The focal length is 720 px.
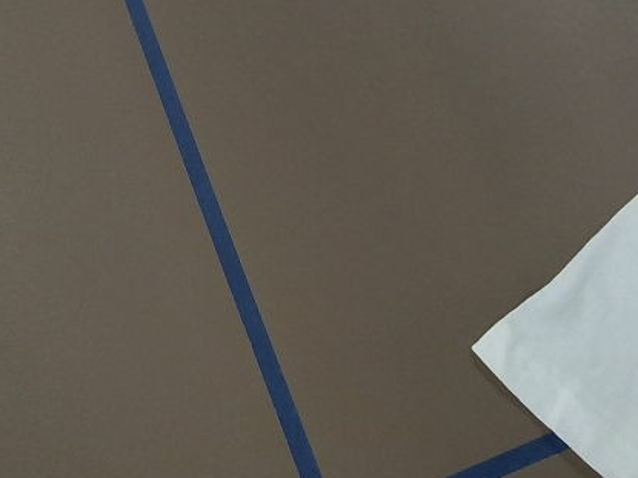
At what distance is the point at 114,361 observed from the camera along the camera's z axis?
37.4cm

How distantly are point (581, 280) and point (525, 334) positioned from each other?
1.60 inches

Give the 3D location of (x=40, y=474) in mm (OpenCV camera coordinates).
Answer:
(-139, 118, 363)

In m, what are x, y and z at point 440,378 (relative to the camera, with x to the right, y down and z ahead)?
(0.060, 0.070, 0.351)

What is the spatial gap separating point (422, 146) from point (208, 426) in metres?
0.183

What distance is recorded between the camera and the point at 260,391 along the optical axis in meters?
0.361

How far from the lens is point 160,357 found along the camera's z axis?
14.64 inches

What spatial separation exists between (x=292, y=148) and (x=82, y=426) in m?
0.181

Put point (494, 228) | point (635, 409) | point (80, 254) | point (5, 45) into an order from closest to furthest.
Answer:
point (635, 409) < point (494, 228) < point (80, 254) < point (5, 45)

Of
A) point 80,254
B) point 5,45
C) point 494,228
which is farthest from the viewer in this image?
point 5,45

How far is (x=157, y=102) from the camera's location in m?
0.412

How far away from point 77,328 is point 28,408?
0.046 m

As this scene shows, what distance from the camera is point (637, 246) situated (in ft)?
1.169

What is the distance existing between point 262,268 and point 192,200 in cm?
5.5

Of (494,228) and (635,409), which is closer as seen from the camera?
(635,409)

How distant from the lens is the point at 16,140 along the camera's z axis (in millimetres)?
416

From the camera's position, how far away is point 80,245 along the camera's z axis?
1.293 feet

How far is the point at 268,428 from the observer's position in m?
0.355

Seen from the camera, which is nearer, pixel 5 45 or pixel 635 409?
pixel 635 409

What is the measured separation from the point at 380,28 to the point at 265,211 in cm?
12.4

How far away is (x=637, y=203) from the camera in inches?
14.26

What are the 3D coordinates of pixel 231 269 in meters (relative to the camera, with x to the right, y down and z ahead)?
(-0.046, 0.016, 0.380)
